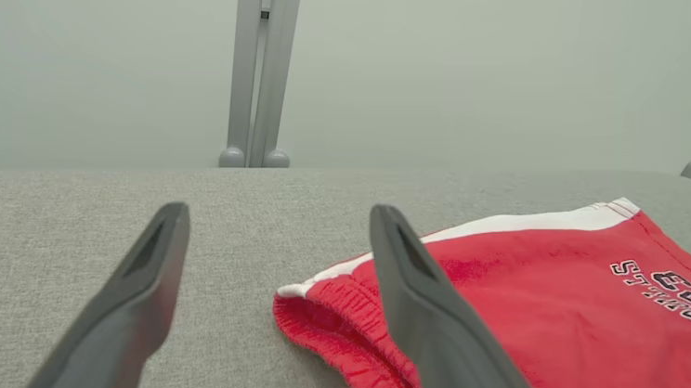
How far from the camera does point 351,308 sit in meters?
0.194

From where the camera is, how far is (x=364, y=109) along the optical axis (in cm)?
72.5

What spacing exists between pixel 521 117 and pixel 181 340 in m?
0.769

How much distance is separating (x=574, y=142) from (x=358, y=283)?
842 mm

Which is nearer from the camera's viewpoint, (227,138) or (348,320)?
(348,320)

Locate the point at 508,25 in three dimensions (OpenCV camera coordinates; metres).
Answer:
(0.243, -0.256, 0.735)

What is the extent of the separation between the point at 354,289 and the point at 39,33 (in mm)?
545

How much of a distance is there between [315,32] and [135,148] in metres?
0.308

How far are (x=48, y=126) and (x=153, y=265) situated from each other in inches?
24.56

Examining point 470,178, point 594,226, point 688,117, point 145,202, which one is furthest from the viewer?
point 688,117

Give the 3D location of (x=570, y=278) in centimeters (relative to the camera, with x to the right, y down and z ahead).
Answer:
(12.6, 4.8, 28.2)

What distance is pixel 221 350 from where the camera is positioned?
210 mm

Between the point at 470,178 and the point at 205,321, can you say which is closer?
the point at 205,321

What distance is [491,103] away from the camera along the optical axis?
2.647 ft

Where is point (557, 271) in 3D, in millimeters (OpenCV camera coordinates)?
(121, 45, 287)

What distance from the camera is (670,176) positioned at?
58.5 cm

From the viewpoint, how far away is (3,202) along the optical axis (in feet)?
0.888

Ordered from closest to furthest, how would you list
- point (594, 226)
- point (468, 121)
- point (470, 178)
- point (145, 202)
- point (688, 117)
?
point (145, 202)
point (594, 226)
point (470, 178)
point (468, 121)
point (688, 117)

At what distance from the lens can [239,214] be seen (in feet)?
1.018

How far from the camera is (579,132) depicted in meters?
0.912

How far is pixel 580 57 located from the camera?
817 millimetres

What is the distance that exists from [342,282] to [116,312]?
143mm

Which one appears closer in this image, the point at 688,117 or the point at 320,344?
the point at 320,344
